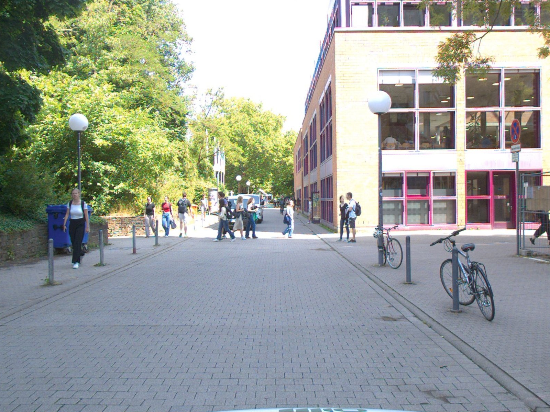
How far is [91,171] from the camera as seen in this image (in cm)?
2444

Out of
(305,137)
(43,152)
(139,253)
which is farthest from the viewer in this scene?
(305,137)

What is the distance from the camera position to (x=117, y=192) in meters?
26.2

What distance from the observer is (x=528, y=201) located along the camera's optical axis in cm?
1407

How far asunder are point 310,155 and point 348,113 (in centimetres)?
2055

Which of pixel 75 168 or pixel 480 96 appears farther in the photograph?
pixel 480 96

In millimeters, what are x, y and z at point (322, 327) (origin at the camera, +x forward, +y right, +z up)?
(6965, 596, -1451)

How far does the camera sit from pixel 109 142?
24.1 meters

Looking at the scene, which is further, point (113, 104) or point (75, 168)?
point (113, 104)

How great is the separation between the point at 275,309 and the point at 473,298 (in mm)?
2778

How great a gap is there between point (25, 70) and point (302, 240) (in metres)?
12.5

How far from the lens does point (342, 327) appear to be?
22.5 feet

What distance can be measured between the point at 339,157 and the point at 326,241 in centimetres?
564

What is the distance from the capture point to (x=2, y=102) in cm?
1295

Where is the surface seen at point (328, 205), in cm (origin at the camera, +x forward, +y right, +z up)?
(3192, 308, 5)

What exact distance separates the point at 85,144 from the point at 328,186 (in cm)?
1283

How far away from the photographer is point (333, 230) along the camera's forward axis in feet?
90.1

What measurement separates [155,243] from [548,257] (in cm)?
1343

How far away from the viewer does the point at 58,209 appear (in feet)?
51.3

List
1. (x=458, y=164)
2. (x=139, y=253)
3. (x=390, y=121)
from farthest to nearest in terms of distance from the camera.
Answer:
(x=390, y=121), (x=458, y=164), (x=139, y=253)

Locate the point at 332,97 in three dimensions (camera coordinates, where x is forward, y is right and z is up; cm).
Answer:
(2732, 286, 512)

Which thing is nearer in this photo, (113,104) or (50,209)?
(50,209)

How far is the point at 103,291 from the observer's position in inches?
385
